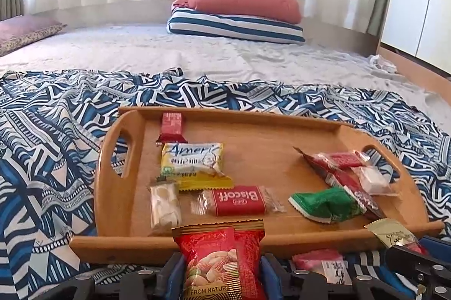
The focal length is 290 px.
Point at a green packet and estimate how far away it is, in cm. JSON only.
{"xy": [332, 205], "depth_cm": 25.8}
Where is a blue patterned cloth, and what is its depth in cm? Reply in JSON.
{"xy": [8, 167], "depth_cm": 26.5}
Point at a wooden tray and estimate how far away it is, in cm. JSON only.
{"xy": [260, 141], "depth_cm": 38.0}
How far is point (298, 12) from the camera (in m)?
1.174
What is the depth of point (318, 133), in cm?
43.4
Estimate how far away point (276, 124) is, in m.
0.428
